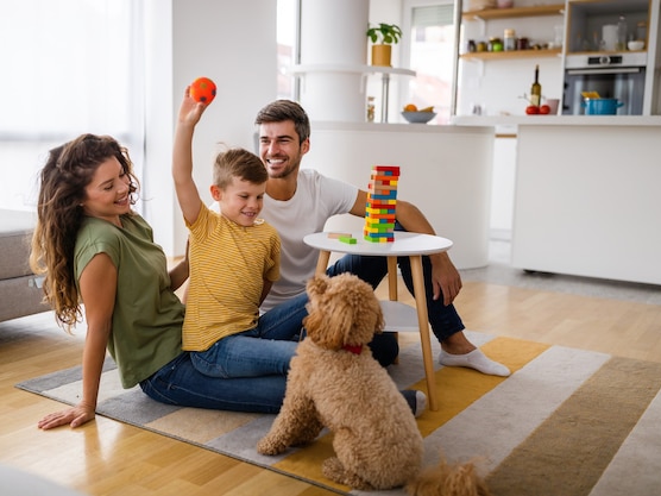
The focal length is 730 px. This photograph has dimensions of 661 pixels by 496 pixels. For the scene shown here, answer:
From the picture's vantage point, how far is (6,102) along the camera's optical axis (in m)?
3.86

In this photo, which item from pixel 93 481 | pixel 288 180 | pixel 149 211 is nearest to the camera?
pixel 93 481

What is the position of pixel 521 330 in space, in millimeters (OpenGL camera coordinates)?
(789, -339, -3032)

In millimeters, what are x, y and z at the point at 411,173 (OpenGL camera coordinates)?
(469, 432, -4219)

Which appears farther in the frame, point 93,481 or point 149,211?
point 149,211

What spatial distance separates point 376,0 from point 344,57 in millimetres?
2368

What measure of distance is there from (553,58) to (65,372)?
17.6 ft

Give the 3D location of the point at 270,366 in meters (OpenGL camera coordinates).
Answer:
(-0.15, -0.30, -1.87)

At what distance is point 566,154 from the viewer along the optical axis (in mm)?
4081

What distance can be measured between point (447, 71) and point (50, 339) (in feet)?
17.5

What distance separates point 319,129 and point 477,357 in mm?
2119

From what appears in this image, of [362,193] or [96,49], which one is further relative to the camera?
[96,49]

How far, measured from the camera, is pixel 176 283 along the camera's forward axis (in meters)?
2.07

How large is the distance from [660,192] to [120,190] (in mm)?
3040

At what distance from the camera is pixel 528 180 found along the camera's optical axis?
420cm

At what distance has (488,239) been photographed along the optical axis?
462cm

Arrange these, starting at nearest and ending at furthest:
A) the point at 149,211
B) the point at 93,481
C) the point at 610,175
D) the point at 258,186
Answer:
1. the point at 93,481
2. the point at 258,186
3. the point at 610,175
4. the point at 149,211

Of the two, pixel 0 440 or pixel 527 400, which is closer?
pixel 0 440

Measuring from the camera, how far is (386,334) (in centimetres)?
234

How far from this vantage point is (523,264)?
168 inches

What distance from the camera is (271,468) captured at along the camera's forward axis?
1.64m

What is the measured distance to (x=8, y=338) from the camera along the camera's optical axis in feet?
8.89

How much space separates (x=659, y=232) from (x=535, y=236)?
0.65 metres
